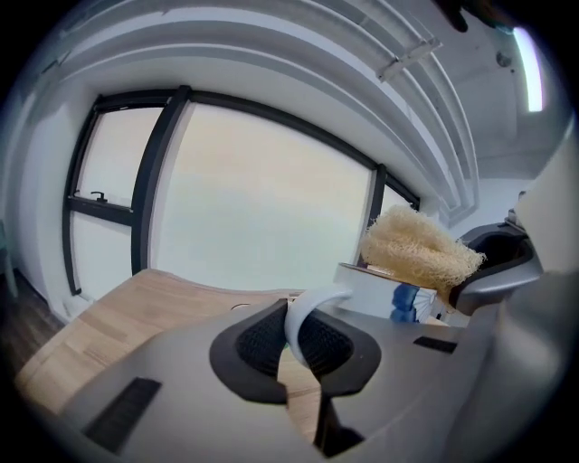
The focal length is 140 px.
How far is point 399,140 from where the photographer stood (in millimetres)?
734

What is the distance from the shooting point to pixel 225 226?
798 mm

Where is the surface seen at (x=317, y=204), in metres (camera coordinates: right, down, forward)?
(0.204, -0.207, 0.965)

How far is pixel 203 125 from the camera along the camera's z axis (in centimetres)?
67.0

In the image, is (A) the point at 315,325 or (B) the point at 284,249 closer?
(A) the point at 315,325

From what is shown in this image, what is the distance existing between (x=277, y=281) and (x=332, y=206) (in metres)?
0.687

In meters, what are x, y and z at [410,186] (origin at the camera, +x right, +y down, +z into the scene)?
(1.263, -0.488, 1.112)

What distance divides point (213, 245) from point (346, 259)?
101.8cm

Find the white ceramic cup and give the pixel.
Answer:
(380, 288)

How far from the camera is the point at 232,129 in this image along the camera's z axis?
2.411 ft

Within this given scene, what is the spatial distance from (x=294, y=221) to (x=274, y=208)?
0.160 meters

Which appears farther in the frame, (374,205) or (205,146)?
(374,205)

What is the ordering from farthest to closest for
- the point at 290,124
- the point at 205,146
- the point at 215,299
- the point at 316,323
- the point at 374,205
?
1. the point at 374,205
2. the point at 290,124
3. the point at 205,146
4. the point at 215,299
5. the point at 316,323

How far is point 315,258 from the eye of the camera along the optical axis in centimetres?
100.6

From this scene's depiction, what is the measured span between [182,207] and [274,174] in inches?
24.16

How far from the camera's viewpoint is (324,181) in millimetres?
965

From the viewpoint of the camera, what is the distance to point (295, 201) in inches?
36.00

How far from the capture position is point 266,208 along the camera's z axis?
862 millimetres
